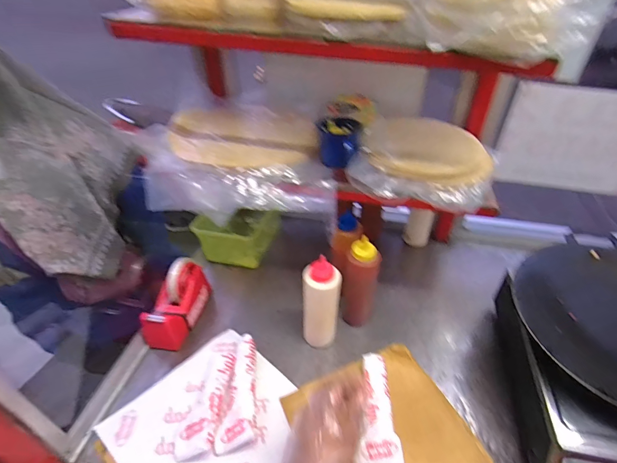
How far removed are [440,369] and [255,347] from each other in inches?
13.64

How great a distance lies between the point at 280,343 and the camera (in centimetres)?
66.1

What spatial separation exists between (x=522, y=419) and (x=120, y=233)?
3.343 feet

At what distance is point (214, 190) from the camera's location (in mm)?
572

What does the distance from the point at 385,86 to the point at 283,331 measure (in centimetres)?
59.6

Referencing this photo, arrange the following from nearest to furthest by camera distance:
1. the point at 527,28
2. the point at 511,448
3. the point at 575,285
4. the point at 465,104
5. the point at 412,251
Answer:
the point at 527,28
the point at 511,448
the point at 575,285
the point at 465,104
the point at 412,251

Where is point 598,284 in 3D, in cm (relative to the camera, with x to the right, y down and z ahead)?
(50.7, 9.3, 55.5)

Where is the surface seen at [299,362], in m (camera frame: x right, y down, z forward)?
(-0.015, 0.245, 0.639)

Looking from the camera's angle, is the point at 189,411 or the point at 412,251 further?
the point at 412,251

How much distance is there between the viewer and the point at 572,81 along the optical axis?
62.0 centimetres

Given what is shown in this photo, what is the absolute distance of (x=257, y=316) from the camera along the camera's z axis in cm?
73.6

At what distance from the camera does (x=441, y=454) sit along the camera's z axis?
1.649 feet

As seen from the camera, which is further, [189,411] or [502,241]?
[502,241]

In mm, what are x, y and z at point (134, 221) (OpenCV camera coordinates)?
(-478, -26, 1018)

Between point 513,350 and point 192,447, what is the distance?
0.58 m

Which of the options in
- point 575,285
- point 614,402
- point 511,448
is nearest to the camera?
point 614,402

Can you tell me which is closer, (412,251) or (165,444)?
(165,444)

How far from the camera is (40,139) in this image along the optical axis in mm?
845

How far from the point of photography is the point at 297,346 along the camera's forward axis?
657mm

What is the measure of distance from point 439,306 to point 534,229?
39.9 cm

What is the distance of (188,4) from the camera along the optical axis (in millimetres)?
517

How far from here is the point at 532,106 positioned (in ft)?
2.23

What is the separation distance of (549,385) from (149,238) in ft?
3.31
